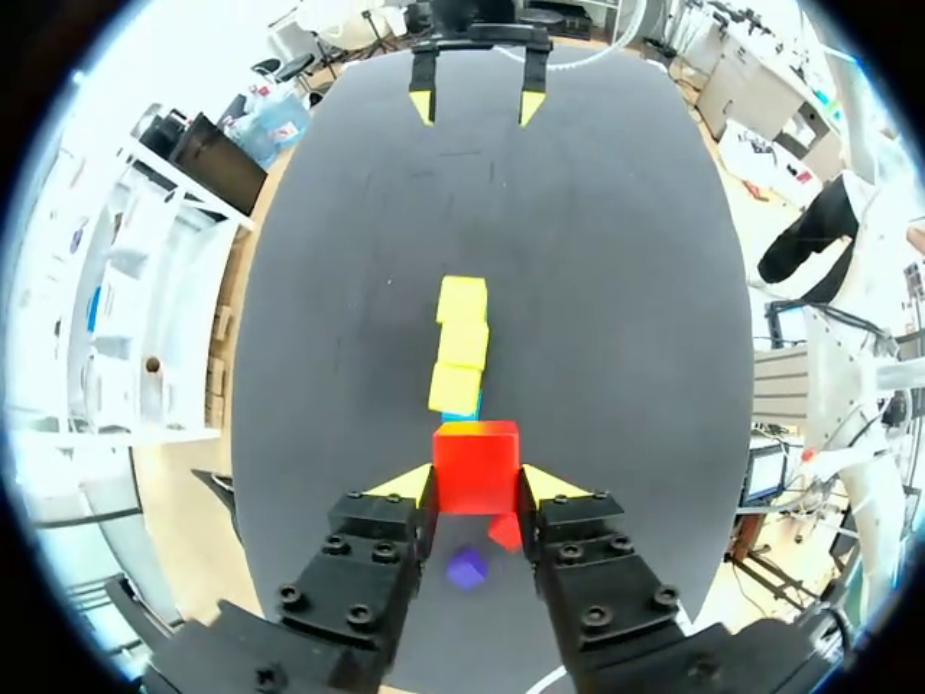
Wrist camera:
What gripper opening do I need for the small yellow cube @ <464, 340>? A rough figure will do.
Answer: 3 centimetres
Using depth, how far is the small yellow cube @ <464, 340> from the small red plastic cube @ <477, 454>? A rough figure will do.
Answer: 11 centimetres
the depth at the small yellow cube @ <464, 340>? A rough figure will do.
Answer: 21 centimetres
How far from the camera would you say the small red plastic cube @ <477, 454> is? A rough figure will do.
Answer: 10 centimetres
